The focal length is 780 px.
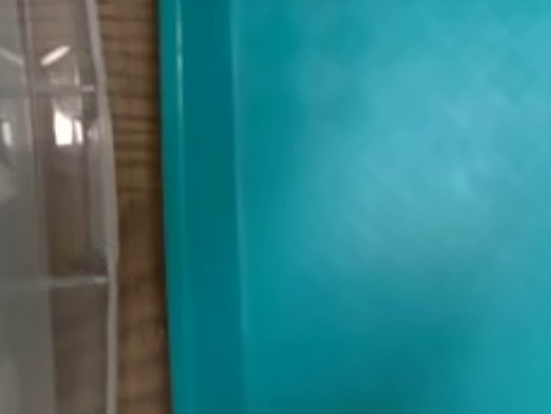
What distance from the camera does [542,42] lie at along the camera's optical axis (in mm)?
205

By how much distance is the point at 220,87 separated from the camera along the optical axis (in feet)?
0.670

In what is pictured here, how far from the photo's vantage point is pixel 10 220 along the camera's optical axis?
203 millimetres

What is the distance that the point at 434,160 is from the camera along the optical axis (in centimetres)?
20.7

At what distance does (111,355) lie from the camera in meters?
0.208

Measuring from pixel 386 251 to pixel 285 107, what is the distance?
0.046 m

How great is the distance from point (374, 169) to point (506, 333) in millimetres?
58

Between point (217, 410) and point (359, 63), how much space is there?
96mm

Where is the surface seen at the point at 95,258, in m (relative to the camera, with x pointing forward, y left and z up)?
(0.207, 0.043, -0.013)

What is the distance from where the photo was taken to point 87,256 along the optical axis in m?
0.206

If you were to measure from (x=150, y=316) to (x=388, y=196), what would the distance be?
0.226 ft

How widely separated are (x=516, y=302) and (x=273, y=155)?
0.251 feet

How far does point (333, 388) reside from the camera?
20.9 cm

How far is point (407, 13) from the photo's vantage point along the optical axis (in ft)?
0.674

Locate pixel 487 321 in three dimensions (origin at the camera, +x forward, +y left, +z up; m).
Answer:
(0.207, -0.058, -0.031)

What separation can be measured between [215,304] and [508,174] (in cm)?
8.5

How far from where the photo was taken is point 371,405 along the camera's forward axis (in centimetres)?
20.9

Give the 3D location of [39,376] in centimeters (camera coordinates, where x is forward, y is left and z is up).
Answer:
(20.6, 5.7, -4.2)
